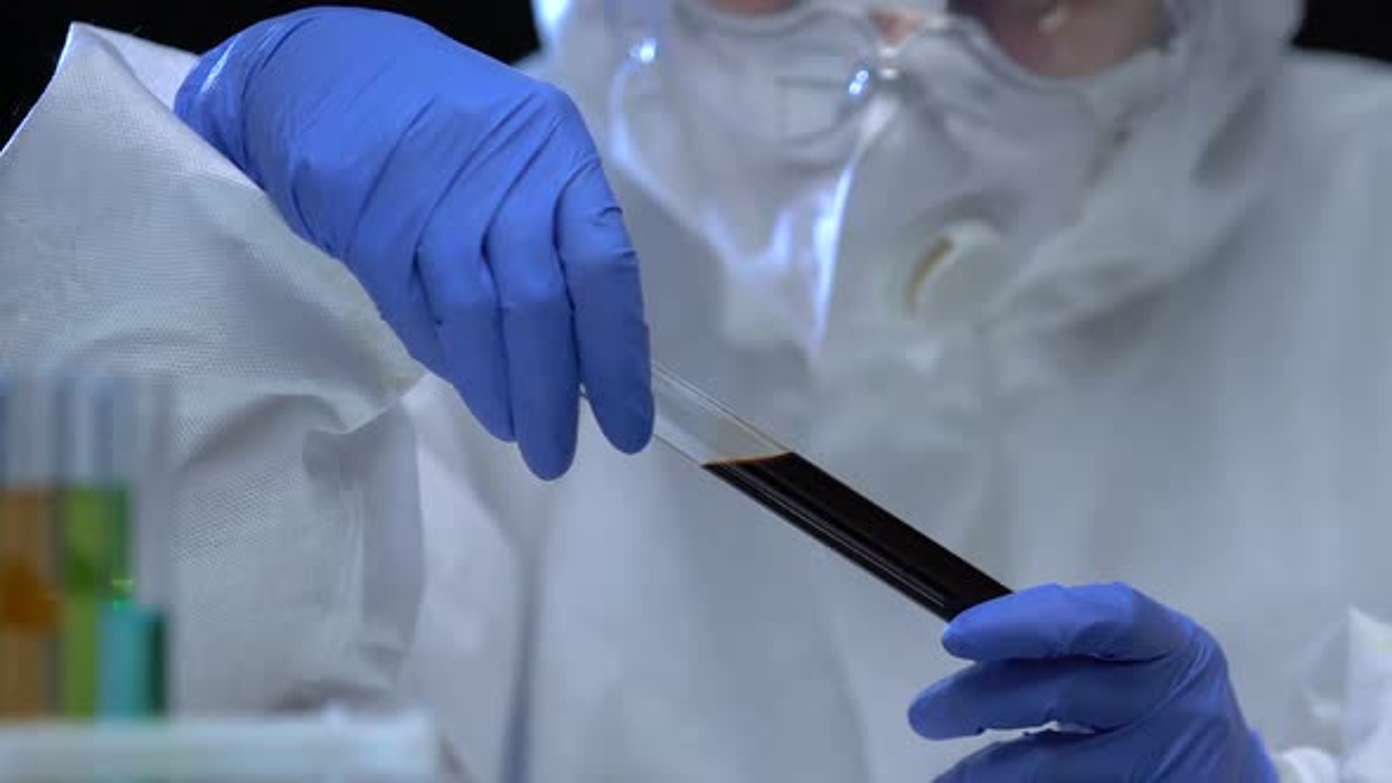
Q: the blue latex glove at x=444, y=211 how wide
Say it as you would aloud.
A: Ten centimetres
Q: How far away from the viewer does the glass test tube at x=815, y=501 sit? Say it as you would aloud.
A: Seventy-five centimetres
Q: What's the z-distance of the blue latex glove at x=444, y=211 from the camera? Say it as you would aloud.
A: Seventy-six centimetres
